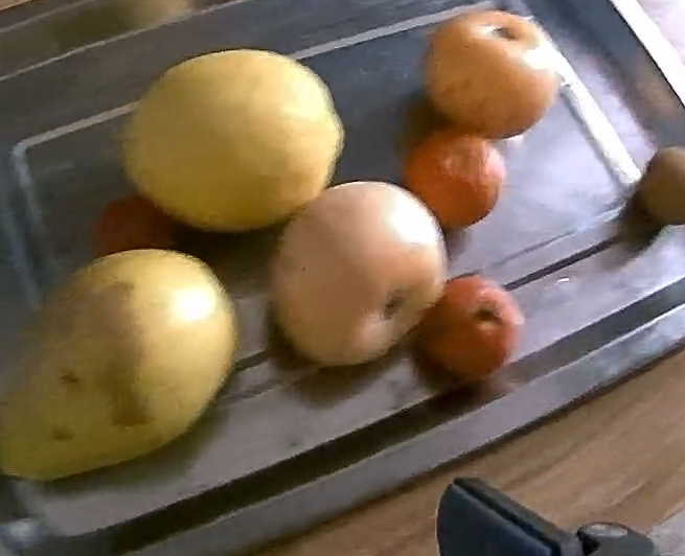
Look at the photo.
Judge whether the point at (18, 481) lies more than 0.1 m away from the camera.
Yep.
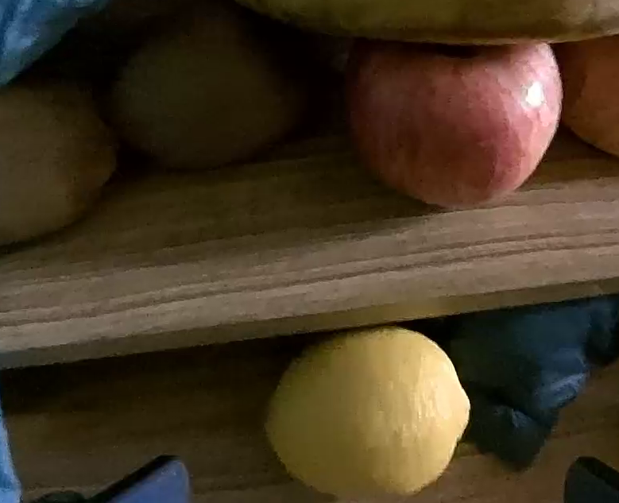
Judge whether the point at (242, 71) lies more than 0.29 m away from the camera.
Nope.
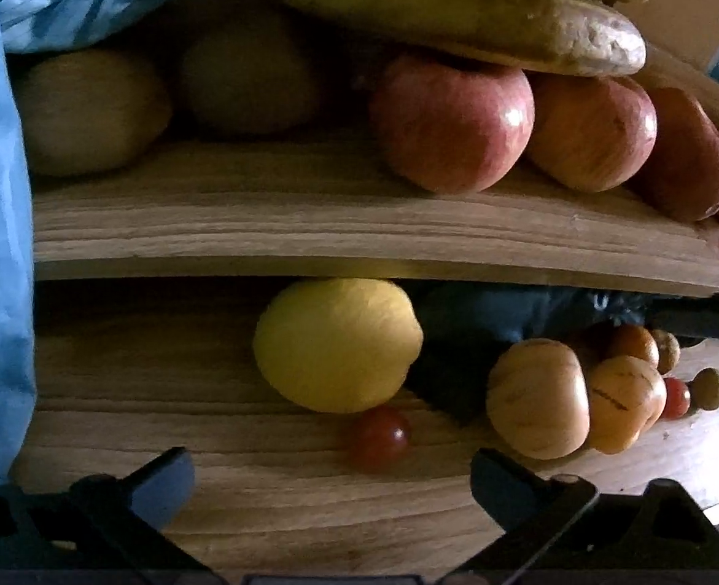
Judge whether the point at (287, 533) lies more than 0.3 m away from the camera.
Nope.
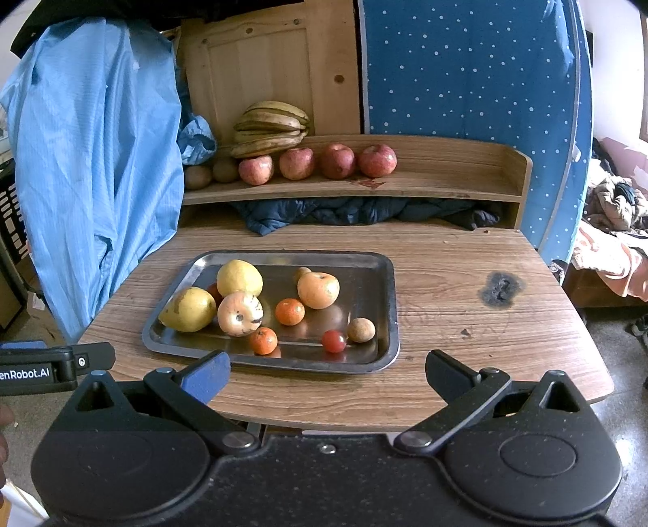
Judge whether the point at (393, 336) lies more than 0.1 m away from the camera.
Yep.
